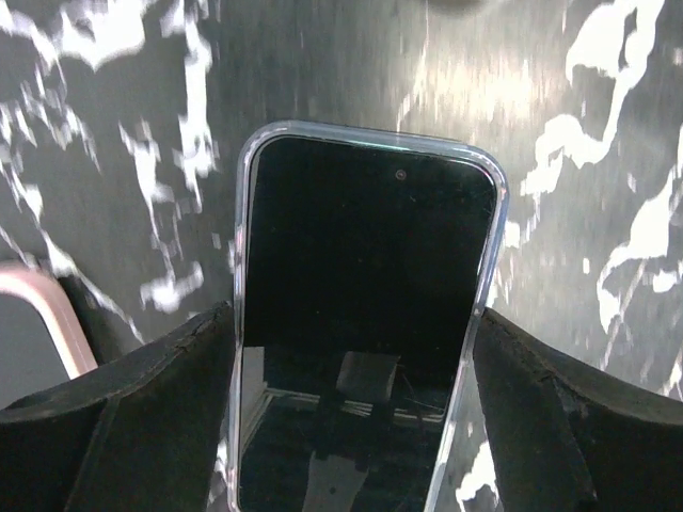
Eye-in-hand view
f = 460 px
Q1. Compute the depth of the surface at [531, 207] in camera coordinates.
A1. 14.1 cm

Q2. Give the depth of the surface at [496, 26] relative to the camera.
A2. 12.3 cm

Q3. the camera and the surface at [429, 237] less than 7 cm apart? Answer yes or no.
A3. no

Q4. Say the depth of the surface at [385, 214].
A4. 12.9 cm

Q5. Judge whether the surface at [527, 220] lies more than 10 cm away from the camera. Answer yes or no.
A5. yes

